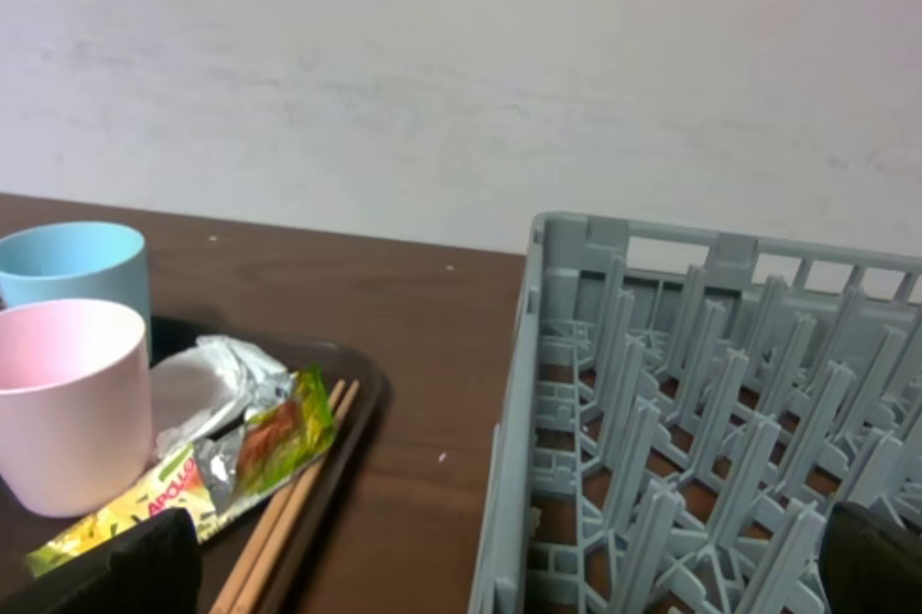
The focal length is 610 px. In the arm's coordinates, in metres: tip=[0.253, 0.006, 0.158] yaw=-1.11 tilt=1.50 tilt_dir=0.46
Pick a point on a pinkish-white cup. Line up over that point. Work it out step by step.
Pinkish-white cup: at (87, 393)
Spot straight below the gripper: below the image
Gap right in the image ≈ -0.171 m
Gap up in the image ≈ 0.139 m
Image right, in the arm's axes = (cos(yaw), sin(yaw)) = (cos(-1.11), sin(-1.11)) = (0.445, -0.896)
Image up, in the arm's axes = (-sin(yaw), cos(yaw)) = (0.896, 0.445)
Move = gap right * image right + gap up * image up = -0.171 * (0.445, -0.896) + 0.139 * (0.896, 0.445) = (0.048, 0.215) m
Target = tip + move = (0.253, 0.006) + (0.048, 0.215) = (0.301, 0.221) m
Distance to move = sqrt(0.048^2 + 0.215^2) = 0.220 m
Lined up before the move (within 0.02 m)? 0.220 >= 0.02, so no
